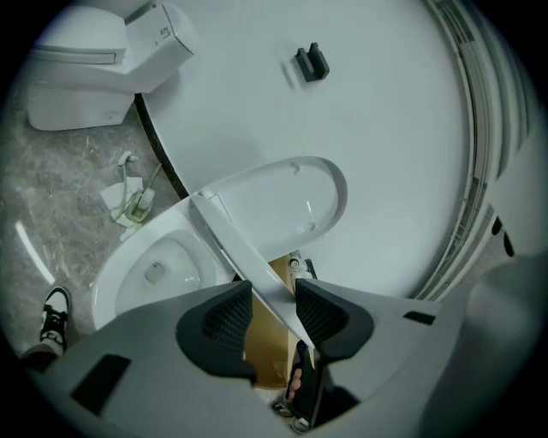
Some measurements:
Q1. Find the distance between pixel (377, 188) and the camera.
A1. 68.3 cm

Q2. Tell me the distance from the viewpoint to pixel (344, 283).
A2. 119.9 cm

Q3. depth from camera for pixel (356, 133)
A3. 54.6 cm

